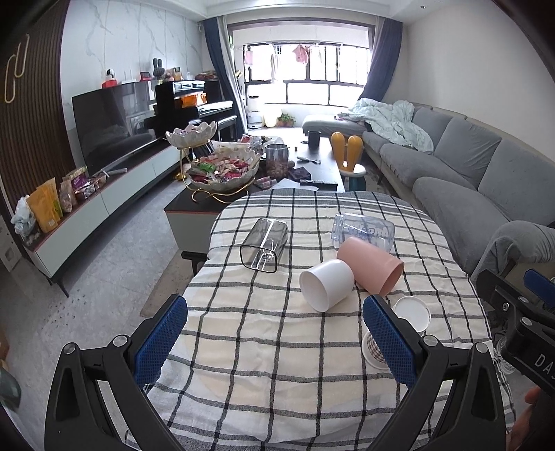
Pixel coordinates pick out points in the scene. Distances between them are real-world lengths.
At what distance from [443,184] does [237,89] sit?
10.745 ft

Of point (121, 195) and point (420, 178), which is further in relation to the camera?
point (121, 195)

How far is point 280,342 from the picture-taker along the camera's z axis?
27.0 cm

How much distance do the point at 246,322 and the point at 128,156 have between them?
2087 mm

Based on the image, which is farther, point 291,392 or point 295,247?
point 295,247

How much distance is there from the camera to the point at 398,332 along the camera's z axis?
7.0 cm

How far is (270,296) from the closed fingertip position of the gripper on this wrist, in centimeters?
21.5

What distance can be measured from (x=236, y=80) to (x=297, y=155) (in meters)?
2.730

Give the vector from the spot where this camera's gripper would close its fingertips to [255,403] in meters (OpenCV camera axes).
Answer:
(-0.024, 0.170, 0.069)

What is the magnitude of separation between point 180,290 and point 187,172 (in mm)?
555

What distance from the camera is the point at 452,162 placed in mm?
1207

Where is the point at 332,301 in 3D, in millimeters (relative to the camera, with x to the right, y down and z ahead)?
(79, 92, 278)

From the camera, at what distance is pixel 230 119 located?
8.707ft

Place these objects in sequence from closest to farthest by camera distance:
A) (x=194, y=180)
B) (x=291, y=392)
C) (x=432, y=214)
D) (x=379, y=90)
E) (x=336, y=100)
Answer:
(x=291, y=392), (x=194, y=180), (x=432, y=214), (x=379, y=90), (x=336, y=100)

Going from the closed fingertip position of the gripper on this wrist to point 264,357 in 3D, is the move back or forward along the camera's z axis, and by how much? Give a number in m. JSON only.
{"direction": "forward", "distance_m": 0.122}

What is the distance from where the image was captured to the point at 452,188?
0.850 metres

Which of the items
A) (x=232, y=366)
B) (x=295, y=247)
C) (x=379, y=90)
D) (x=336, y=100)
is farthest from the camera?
(x=336, y=100)

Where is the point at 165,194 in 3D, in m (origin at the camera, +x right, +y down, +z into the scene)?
(-1.025, -0.384, 1.789)

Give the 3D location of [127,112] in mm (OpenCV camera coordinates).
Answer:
(-1443, -1208, 1449)

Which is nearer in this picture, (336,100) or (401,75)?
(401,75)

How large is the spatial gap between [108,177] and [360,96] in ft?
10.946

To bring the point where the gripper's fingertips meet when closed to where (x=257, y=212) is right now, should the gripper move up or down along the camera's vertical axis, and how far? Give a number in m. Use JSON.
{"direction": "up", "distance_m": 0.094}

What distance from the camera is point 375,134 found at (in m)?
1.826

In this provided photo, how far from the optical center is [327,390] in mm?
210

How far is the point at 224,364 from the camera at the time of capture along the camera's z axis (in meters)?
0.242

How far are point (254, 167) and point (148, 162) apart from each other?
4.421 ft

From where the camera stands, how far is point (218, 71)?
2.567 m
